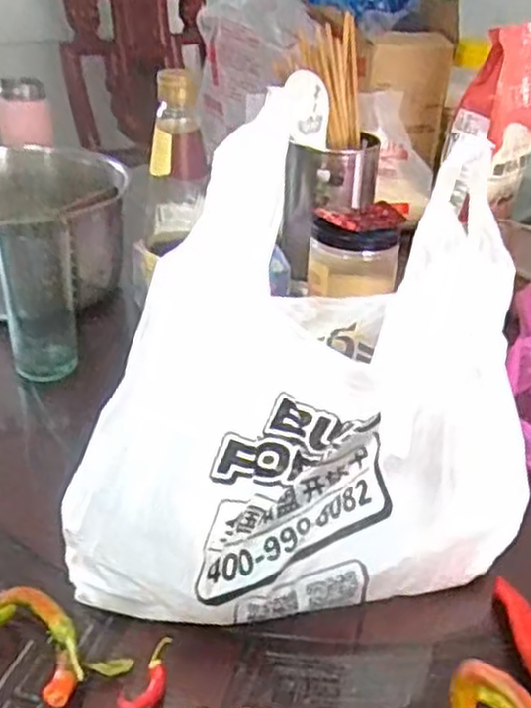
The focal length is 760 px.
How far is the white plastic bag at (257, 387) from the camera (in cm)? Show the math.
Edges: (296, 70), (296, 615)
Actual size ≈ 31.0 cm
Size in the image = 615 - 70 = 545 px
Depth = focal length * actual size / size in the image = 760 * 31.0 / 545 = 43.2 cm
